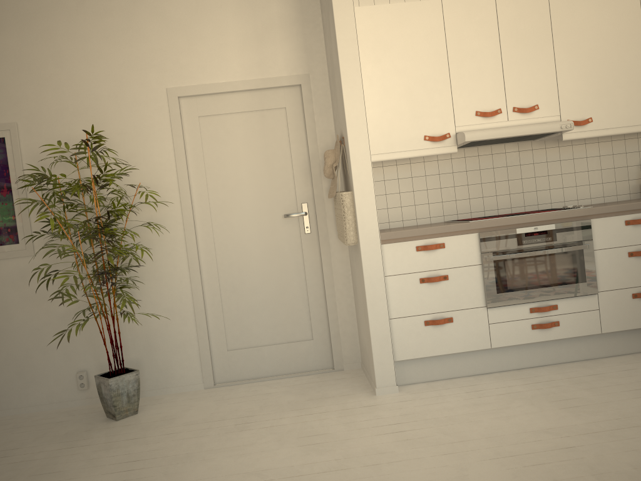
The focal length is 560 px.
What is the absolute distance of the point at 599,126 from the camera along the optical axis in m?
3.55

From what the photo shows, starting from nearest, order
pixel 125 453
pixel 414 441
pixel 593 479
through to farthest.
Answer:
1. pixel 593 479
2. pixel 414 441
3. pixel 125 453

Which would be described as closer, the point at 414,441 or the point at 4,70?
the point at 414,441

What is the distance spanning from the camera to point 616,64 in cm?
355

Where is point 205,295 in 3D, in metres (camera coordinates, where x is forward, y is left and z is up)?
(3.77, 0.78, -0.40)

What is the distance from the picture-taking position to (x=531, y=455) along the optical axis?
2.26 meters

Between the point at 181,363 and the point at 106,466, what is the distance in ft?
3.69

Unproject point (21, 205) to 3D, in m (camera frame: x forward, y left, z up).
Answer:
(3.63, 1.96, 0.20)

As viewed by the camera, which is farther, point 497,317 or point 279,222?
point 279,222

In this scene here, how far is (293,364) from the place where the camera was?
151 inches

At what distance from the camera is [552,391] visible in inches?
116

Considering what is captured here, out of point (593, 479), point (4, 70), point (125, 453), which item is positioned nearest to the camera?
point (593, 479)

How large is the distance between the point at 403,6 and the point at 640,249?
2072mm

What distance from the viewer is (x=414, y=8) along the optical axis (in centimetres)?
345

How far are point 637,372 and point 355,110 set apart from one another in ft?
7.07

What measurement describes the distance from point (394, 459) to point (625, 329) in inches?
73.5

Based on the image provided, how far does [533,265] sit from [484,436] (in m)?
1.21

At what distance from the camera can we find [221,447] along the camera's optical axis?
107 inches

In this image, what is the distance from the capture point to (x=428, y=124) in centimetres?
348

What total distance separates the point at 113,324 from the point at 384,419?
67.2 inches

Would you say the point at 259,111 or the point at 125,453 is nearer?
the point at 125,453

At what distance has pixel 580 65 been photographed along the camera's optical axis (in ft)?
11.6

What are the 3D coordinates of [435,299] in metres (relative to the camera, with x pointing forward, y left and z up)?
(3.28, -0.68, -0.37)
